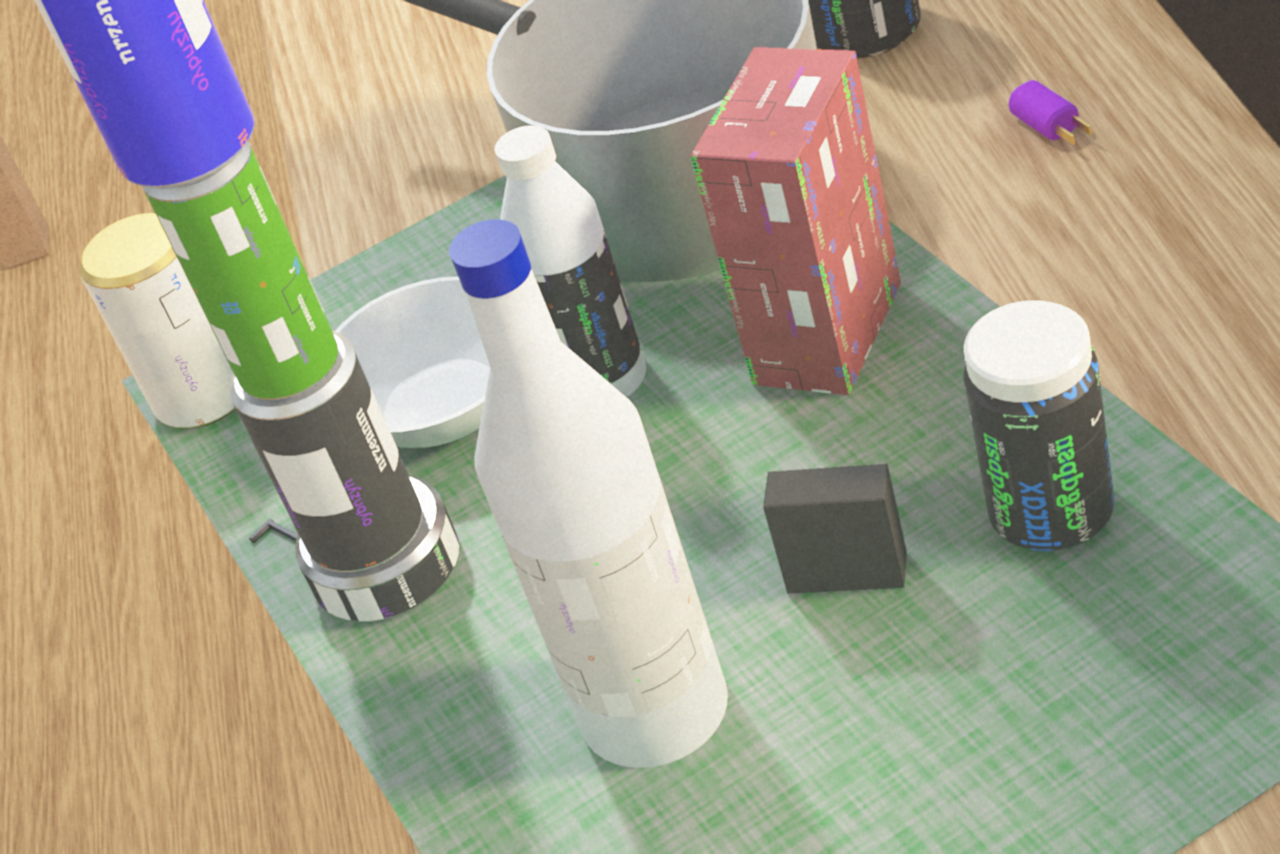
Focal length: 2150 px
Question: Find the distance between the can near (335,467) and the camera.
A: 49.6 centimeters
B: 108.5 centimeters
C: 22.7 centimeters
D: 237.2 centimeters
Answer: B: 108.5 centimeters

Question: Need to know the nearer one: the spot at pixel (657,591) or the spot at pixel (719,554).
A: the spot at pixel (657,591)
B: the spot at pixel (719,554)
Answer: A: the spot at pixel (657,591)

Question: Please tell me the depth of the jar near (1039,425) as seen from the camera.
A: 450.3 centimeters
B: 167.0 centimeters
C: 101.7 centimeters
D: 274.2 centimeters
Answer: C: 101.7 centimeters

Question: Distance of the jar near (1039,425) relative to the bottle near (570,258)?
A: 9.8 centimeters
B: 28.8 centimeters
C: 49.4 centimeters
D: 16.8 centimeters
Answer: B: 28.8 centimeters

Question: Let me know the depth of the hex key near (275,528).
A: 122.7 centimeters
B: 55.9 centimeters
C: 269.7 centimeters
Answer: A: 122.7 centimeters

